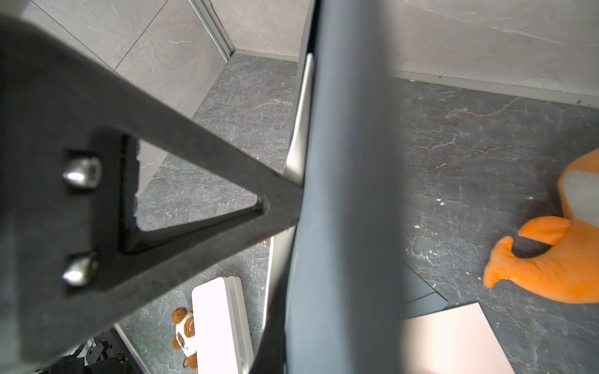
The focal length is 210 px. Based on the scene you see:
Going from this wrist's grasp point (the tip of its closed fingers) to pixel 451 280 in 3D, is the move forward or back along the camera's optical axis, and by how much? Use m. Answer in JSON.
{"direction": "forward", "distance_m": 0.202}

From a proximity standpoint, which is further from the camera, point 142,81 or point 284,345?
point 142,81

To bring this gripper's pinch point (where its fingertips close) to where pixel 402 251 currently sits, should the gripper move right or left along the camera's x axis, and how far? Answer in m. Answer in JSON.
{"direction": "right", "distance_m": 0.173}

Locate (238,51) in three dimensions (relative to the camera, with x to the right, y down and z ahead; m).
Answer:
(-0.156, -0.400, 0.659)

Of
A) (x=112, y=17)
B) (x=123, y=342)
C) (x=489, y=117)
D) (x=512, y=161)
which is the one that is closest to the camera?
(x=512, y=161)

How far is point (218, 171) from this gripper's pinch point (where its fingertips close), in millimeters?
67

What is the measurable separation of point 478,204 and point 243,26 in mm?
661

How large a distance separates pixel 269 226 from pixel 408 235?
0.32 m

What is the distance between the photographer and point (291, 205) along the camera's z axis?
86 mm

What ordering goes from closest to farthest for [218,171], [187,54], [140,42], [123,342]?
1. [218,171]
2. [123,342]
3. [140,42]
4. [187,54]

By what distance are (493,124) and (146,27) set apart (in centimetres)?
74.9

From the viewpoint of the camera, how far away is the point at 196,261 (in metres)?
0.07

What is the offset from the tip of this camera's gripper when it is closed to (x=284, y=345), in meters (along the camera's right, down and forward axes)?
(-0.002, -0.003, -0.028)

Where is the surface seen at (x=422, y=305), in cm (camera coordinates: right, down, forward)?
(18.9, 15.5, 29.6)

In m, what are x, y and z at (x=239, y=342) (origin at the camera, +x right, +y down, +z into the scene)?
(-0.077, 0.228, 0.329)

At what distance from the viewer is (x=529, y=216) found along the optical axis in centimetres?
29.4

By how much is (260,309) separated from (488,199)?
1.304 ft

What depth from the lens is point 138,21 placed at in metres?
0.49

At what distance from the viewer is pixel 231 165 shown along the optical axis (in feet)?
0.22

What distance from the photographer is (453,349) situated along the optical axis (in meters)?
0.27

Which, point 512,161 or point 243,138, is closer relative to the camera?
point 512,161

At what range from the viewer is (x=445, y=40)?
369 millimetres

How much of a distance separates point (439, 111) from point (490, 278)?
0.868 feet

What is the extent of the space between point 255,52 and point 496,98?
0.57 m

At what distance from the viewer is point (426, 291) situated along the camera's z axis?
30.0 cm

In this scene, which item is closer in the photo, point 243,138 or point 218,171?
point 218,171

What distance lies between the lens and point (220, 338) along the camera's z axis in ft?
1.04
